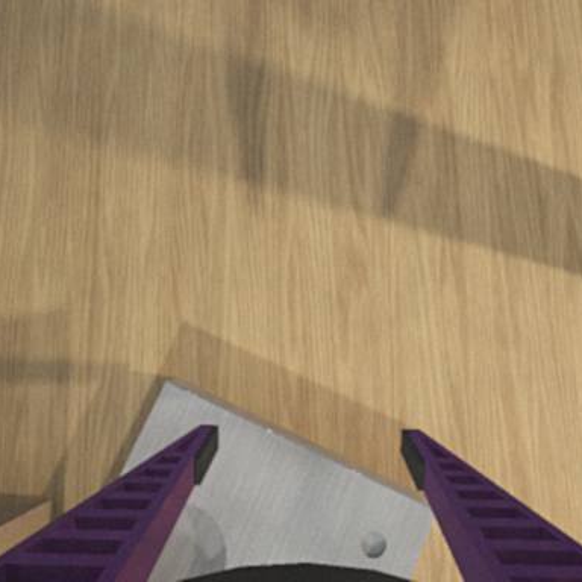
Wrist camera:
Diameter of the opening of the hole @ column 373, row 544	1.2 cm
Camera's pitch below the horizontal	81°
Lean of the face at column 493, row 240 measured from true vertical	90°
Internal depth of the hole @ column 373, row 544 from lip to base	0.4 cm
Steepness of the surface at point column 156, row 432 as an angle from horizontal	0°
